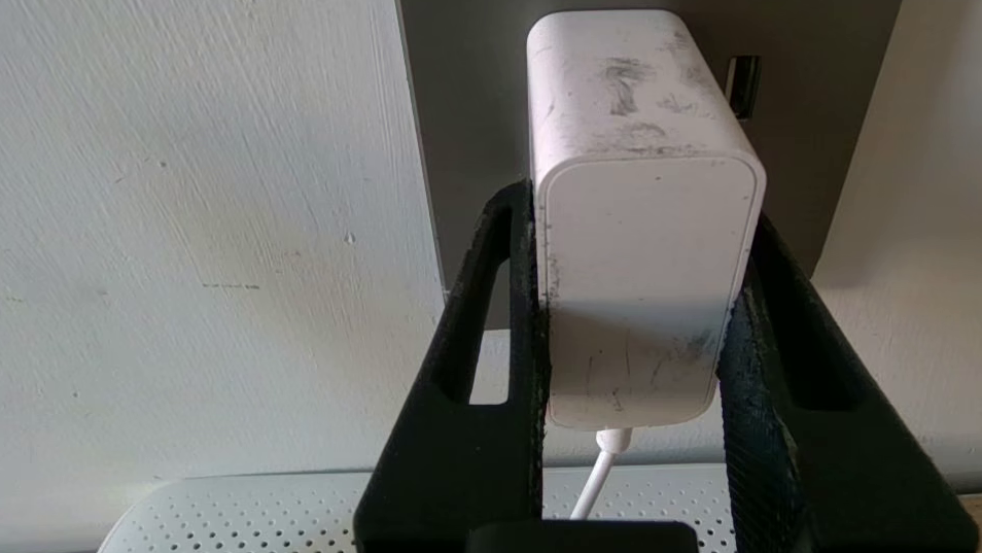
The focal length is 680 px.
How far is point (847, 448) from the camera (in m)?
0.072
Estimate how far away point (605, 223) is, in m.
0.088
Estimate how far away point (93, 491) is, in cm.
20.5
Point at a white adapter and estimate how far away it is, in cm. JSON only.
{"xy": [649, 174], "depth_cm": 8.4}
